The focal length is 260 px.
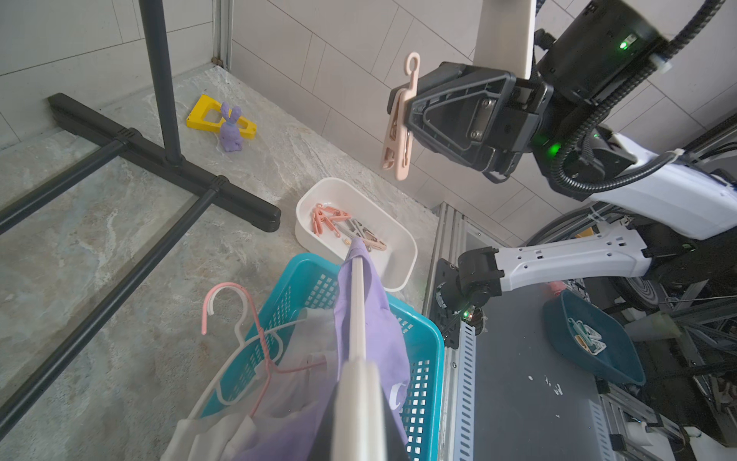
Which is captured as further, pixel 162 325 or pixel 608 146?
pixel 162 325

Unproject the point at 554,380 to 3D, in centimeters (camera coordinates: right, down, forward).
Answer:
(45.8, 30.1, 59.6)

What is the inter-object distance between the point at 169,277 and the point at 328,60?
22.52 inches

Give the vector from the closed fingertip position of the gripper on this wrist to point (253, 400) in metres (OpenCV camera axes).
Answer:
(-0.105, 0.100, 0.165)

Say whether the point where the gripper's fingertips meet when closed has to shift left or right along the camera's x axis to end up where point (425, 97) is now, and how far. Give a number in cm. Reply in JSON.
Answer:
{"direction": "right", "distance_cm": 5.0}

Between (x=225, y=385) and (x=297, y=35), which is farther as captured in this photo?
(x=297, y=35)

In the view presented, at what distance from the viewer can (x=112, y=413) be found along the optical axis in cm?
28.3

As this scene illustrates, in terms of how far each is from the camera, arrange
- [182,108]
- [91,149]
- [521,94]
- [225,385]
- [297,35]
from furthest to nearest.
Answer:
[297,35], [182,108], [91,149], [225,385], [521,94]

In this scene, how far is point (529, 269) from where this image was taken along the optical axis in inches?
17.45

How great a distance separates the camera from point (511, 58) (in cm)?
21.0

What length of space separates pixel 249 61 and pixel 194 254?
55.9 cm

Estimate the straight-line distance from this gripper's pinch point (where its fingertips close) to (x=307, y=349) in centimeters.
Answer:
26.2

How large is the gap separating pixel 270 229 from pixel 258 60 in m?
0.492

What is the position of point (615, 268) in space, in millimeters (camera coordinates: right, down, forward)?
(387, 37, 386)

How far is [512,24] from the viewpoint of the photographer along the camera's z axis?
0.675 feet

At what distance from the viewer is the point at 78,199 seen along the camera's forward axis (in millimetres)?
373

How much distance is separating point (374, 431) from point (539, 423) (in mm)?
658

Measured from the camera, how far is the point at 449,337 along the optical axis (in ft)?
1.698

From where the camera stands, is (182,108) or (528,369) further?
(528,369)

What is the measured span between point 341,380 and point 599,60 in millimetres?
278

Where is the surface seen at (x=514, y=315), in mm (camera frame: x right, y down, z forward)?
(394, 176, 649)

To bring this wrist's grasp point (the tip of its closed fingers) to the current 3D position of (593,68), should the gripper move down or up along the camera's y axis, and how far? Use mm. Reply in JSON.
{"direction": "up", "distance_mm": 175}

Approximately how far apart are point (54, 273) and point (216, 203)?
21.1cm

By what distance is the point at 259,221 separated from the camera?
18.21 inches

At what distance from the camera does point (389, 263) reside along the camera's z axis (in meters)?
0.563

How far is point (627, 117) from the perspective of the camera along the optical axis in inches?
21.16

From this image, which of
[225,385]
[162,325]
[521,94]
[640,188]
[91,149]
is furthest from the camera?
[91,149]
